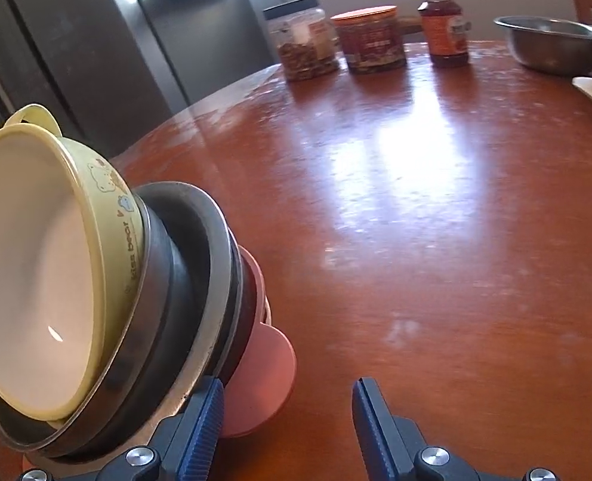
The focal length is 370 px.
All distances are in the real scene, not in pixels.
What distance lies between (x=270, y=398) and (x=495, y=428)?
89 millimetres

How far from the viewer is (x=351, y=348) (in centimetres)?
16.6

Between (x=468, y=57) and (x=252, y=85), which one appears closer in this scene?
(x=468, y=57)

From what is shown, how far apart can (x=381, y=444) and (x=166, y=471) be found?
0.168 ft

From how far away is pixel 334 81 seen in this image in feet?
1.687

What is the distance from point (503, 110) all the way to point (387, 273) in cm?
24.6

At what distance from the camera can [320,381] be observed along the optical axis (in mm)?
157

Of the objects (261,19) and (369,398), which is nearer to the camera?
(369,398)

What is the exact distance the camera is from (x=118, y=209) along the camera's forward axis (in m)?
0.122

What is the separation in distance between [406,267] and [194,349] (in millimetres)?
124

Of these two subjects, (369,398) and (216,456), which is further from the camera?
(216,456)

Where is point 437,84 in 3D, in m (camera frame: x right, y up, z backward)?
(0.172, 0.197, -0.404)

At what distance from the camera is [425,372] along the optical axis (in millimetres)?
144

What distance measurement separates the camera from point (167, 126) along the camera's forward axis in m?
0.627

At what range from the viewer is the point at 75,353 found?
132 mm

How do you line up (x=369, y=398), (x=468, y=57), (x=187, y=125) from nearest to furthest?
(x=369, y=398), (x=468, y=57), (x=187, y=125)

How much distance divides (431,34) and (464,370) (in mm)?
470

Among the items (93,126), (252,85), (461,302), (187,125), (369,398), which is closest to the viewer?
(369,398)

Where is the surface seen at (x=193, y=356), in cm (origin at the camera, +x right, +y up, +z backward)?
(-3.5, -3.9, -11.7)

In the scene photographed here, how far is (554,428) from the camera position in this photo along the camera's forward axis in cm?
10.3

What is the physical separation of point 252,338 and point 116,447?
69mm

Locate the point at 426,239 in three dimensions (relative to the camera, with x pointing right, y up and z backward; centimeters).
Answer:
(7.6, 0.2, -20.6)

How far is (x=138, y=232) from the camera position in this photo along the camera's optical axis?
0.426 feet
